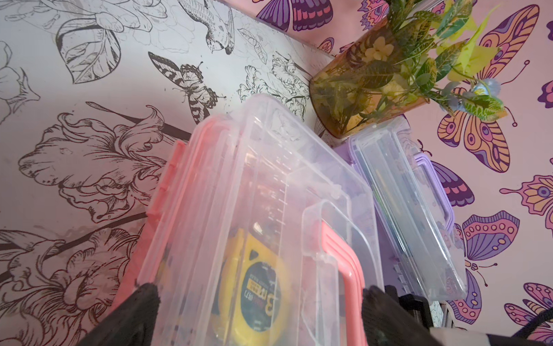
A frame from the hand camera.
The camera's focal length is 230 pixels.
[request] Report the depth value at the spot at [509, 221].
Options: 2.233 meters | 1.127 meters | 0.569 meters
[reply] 0.569 meters
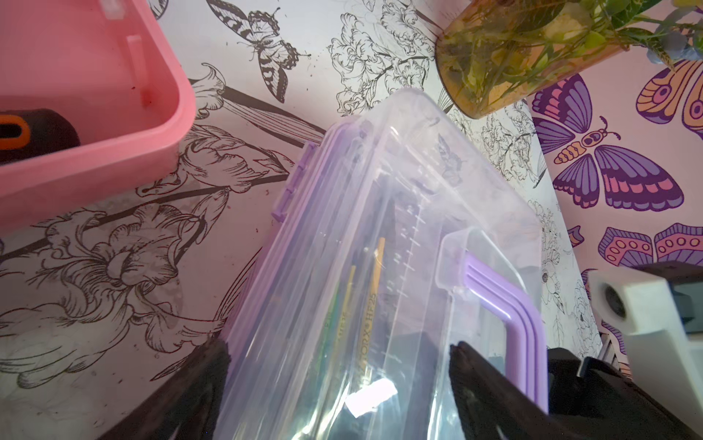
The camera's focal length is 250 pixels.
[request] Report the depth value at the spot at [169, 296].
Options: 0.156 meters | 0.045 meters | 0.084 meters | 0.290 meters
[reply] 0.156 meters
